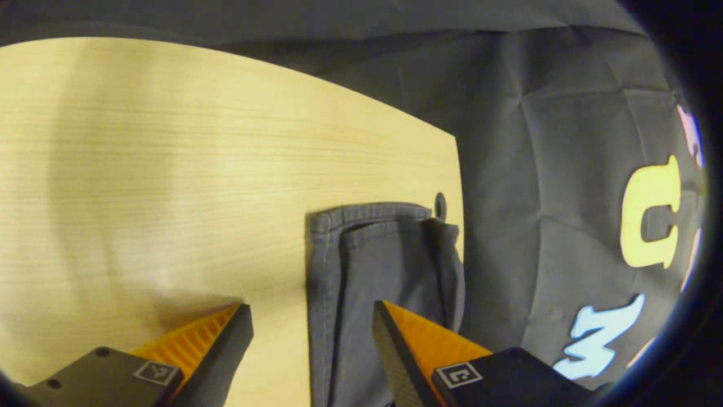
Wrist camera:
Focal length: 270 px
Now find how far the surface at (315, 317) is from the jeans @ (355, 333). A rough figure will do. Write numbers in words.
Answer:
Six centimetres.
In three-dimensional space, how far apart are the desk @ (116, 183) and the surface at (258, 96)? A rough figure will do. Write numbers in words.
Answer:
Twelve centimetres.
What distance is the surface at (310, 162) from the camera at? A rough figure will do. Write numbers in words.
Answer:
Twenty-one centimetres.
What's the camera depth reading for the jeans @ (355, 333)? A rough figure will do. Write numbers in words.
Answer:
Twenty-four centimetres.
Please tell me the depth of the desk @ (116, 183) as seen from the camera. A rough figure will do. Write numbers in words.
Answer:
Nine centimetres.
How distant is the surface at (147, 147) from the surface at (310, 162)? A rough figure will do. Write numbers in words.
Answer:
Thirteen centimetres.
